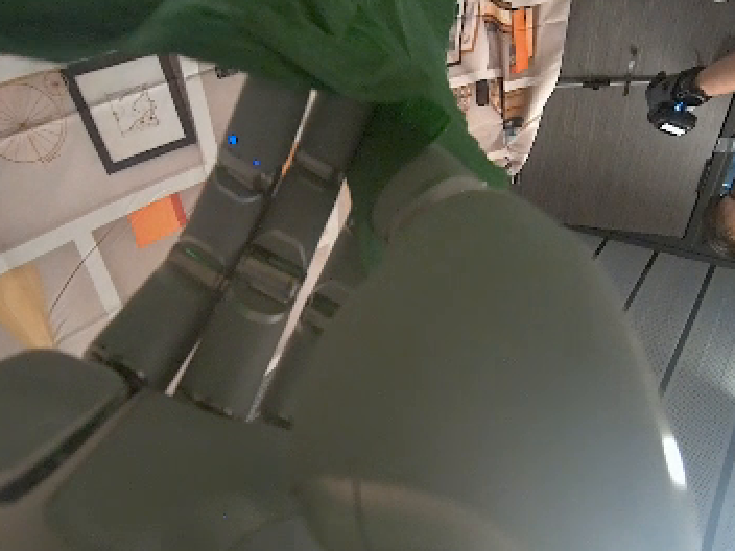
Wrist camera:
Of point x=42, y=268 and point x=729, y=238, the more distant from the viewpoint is point x=729, y=238.
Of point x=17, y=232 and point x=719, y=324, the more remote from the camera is point x=719, y=324.
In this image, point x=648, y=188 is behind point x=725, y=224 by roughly 776 millimetres.
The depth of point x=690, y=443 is 1321 millimetres.
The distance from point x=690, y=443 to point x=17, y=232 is 1587 millimetres.
